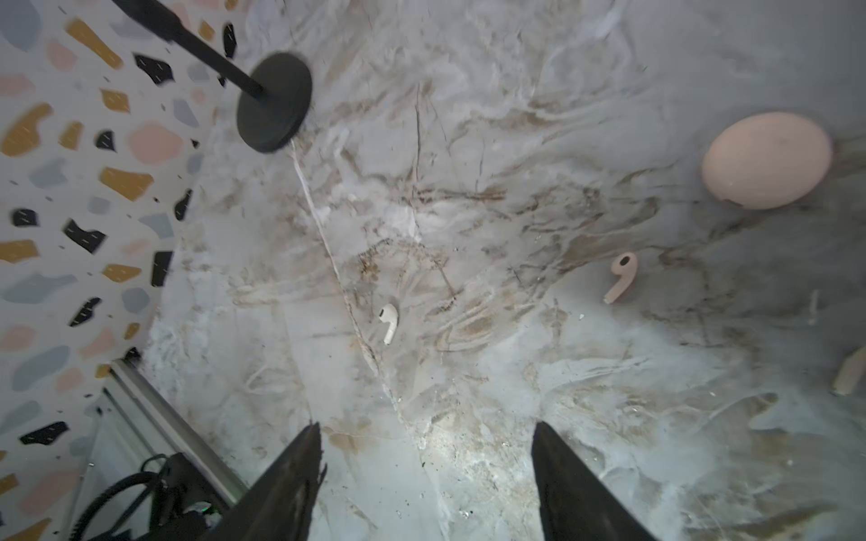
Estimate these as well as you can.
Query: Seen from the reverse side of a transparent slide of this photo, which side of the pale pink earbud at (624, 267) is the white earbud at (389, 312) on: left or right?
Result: Right.
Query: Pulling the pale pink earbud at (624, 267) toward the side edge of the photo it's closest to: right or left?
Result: Right.
